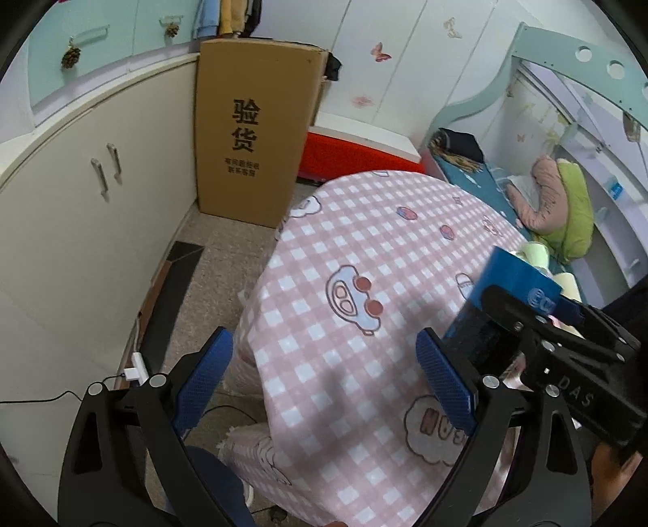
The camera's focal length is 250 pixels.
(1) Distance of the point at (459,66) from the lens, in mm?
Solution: 1022
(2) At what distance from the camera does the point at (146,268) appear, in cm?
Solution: 73
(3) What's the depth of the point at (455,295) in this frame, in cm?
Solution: 25
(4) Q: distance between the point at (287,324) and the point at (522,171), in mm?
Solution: 2297
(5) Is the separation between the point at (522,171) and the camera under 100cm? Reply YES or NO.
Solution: NO
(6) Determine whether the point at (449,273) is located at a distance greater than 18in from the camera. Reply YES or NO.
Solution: NO
